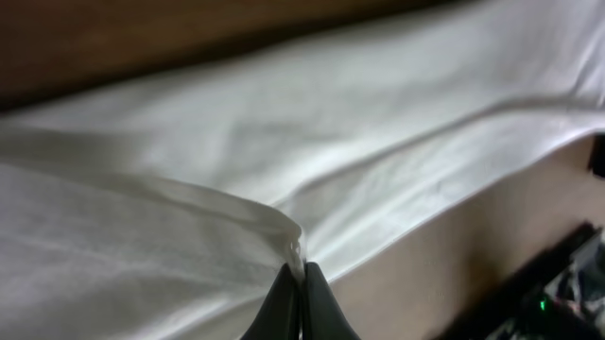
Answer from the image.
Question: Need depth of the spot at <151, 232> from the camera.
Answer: 14.0 centimeters, roughly.

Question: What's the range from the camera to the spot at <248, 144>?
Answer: About 14.5 centimeters.

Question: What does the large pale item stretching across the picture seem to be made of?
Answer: It seems to be made of soft fabric.

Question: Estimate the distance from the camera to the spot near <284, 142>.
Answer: Somewhere near 15.5 centimeters.

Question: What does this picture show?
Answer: A blurry close-up shows dark gripper tips at the bottom edge touching folded whitish fabric, with a brownish surface beside it and dark objects with a small green light at the lower right.

